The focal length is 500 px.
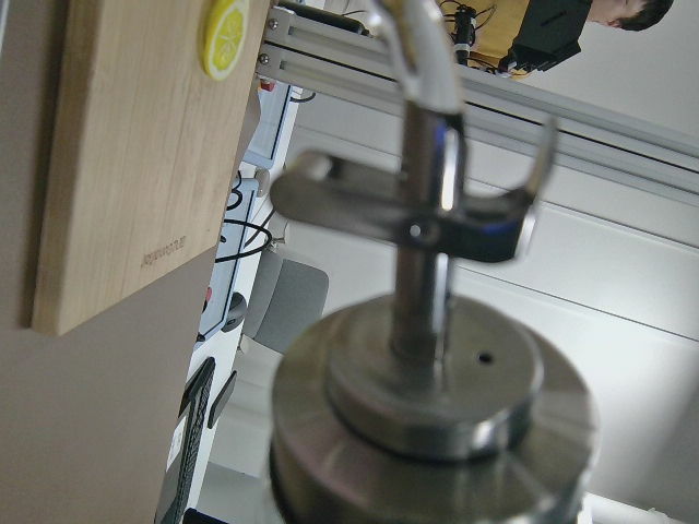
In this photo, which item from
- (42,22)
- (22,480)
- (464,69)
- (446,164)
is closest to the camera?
(446,164)

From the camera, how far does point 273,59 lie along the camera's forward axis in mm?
493

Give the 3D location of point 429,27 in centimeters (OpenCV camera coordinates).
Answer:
(2.1, -6.2, 13.4)

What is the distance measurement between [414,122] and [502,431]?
0.093 m

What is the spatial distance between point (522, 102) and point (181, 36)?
0.316m

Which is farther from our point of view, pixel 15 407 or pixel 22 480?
pixel 22 480

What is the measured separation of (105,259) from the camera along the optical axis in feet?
1.002

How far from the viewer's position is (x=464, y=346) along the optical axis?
17.5 cm

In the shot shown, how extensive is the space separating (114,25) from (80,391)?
25.1cm

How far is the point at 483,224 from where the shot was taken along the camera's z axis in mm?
148

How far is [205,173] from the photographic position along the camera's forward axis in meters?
0.420

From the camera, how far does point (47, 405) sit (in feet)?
1.059

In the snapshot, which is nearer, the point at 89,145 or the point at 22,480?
the point at 89,145

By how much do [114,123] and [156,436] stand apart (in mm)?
412

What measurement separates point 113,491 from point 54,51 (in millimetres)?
420

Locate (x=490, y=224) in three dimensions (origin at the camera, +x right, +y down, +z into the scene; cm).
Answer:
(4.1, -1.1, 14.7)

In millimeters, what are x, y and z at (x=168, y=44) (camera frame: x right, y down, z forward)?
(-108, -128, 299)

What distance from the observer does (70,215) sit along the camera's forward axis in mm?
261

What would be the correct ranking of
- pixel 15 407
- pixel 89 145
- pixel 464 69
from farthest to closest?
pixel 464 69 > pixel 15 407 > pixel 89 145

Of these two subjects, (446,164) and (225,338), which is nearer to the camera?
(446,164)

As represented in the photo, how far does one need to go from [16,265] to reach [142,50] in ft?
0.430

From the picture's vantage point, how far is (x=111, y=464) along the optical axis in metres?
0.463

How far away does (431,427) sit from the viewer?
0.145m
